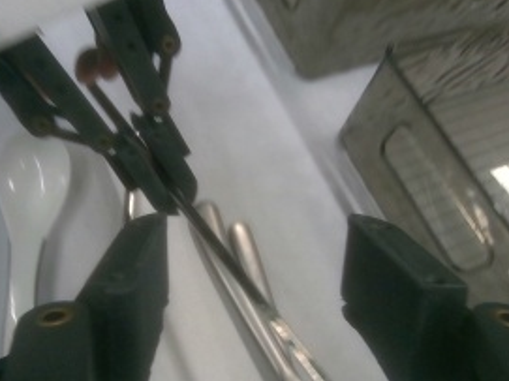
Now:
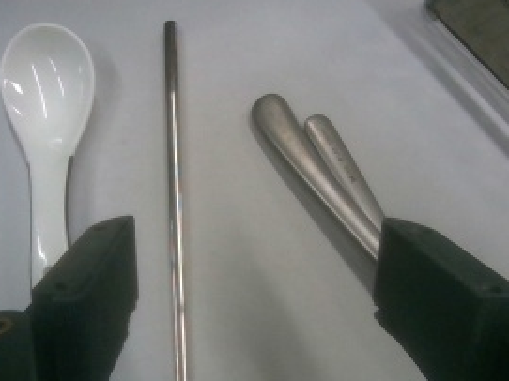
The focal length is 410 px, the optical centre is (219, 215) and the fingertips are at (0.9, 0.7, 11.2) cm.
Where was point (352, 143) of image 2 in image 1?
[263, 246]
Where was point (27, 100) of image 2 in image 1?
[14, 189]
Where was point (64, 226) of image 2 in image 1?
[34, 293]
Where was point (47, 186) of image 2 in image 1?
[23, 260]
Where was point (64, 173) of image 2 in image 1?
[38, 251]
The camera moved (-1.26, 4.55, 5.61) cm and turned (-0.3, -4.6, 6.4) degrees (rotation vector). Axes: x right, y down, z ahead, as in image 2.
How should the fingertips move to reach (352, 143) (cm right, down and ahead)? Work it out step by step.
In image 1: (263, 246)
Lens distortion: small
With the camera's turn undone = (263, 246) rotated by (0.3, 4.6, -6.4) degrees = (300, 237)
Parallax in y = 237 - 143 = 94 px
Pixels from centre = 237 - 215 = 22 px
Depth = (focal length * move down - pixels from centre * move ahead) / parallax = (410 * 4.55 - 22 * 5.61) / 94 = (1865.5 - 123.42) / 94 = 1742.08 / 94 = 18.5 cm
Right of the camera = (x - centre x) * depth / focal length = (352 - 219) * 18.5 / 410 = 6.0 cm
Down from the camera = (y - centre y) * depth / focal length = (143 - 215) * 18.5 / 410 = -3.2 cm
From the fingertips = (right, down, depth) - fingertips = (6.0, -3.2, 18.5) - (0.9, 0.7, 11.2) = (5.1, -3.9, 7.3) cm
Between the fingers? no
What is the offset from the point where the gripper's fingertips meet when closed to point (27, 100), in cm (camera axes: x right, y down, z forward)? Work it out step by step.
In image 1: (14, 189)
Lens distortion: small
With the camera's turn undone = (14, 189) rotated by (0.3, 4.6, -6.4) degrees = (52, 208)
Parallax in y = 208 - 100 = 108 px
Pixels from centre = 208 - 215 = -7 px
Depth = (focal length * move down - pixels from centre * move ahead) / parallax = (410 * 4.55 - (-7) * 5.61) / 108 = (1865.5 - (-39.27)) / 108 = 1904.77 / 108 = 17.6 cm
Right of the camera = (x - centre x) * depth / focal length = (27 - 219) * 17.6 / 410 = -8.2 cm
Down from the camera = (y - centre y) * depth / focal length = (100 - 215) * 17.6 / 410 = -4.9 cm
From the fingertips = (right, down, depth) - fingertips = (-8.2, -4.9, 17.6) - (0.9, 0.7, 11.2) = (-9.1, -5.6, 6.4) cm
Between the fingers? no
